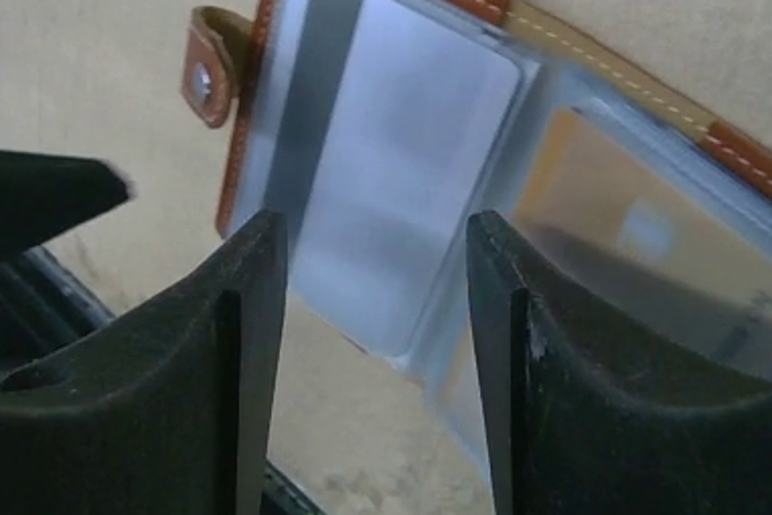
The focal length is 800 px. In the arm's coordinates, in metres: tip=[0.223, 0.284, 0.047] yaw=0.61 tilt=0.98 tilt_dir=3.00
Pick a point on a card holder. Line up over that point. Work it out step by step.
Card holder: pixel (406, 96)
Going straight down, the gripper lands at: (457, 198)
Error right in the image ≈ -0.011 m
Error up in the image ≈ 0.020 m
Image right, in the arm's axes = (cos(yaw), sin(yaw)) = (cos(0.61), sin(0.61)) = (0.820, 0.573)
Image up, in the arm's axes = (-sin(yaw), cos(yaw)) = (-0.573, 0.820)
Move = error right · image right + error up · image up = -0.011 · (0.820, 0.573) + 0.020 · (-0.573, 0.820) = (-0.020, 0.010) m
Target = tip + move = (0.223, 0.284) + (-0.020, 0.010) = (0.203, 0.294) m
Distance to move = √((-0.020)² + 0.010²) = 0.022 m
Lined up already (within 0.02 m)? 0.022 ≥ 0.02, so no
